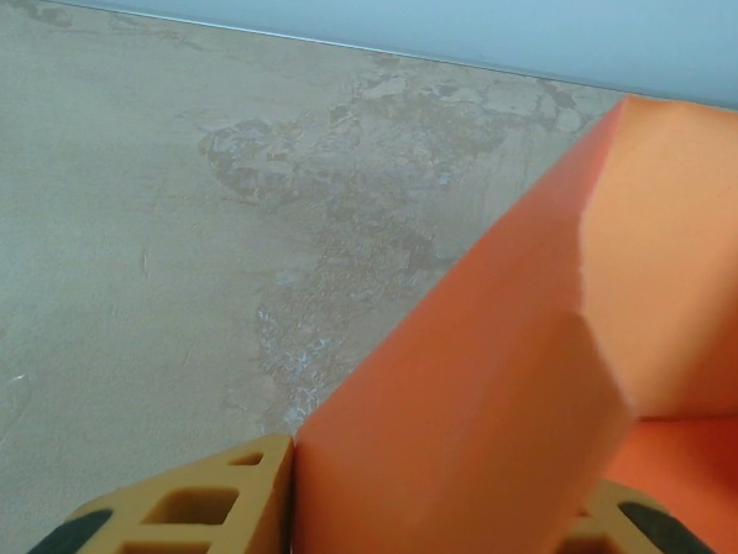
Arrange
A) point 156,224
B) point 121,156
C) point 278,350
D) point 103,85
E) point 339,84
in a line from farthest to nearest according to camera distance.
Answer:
point 339,84, point 103,85, point 121,156, point 156,224, point 278,350

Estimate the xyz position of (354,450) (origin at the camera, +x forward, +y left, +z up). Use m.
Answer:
(0.068, 0.002, -0.025)

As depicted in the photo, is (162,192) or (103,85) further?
(103,85)

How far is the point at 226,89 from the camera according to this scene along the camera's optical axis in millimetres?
364

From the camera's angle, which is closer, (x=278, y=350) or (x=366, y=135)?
(x=278, y=350)

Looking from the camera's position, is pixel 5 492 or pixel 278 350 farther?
pixel 278 350

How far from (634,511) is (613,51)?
0.623 metres

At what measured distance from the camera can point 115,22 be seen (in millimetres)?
377

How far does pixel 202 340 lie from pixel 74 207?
115 mm

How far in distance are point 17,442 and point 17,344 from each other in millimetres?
48

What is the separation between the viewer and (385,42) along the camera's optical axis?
0.515 metres

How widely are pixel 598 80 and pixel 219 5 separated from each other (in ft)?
1.339

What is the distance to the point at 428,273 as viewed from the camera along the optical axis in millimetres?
312

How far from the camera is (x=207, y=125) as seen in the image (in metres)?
0.338

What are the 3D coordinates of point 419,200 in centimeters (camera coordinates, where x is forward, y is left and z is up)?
(34.7, -3.6, 5.4)

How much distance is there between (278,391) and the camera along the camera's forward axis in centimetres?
24.6

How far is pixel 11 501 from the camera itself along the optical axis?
193mm

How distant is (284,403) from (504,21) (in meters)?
0.466

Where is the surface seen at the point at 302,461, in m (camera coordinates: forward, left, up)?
(0.084, 0.012, -0.032)

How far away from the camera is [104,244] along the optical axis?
0.876 ft

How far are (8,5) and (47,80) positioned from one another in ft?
0.309

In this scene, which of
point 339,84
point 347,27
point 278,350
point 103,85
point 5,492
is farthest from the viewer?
point 347,27

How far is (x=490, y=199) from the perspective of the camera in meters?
0.366
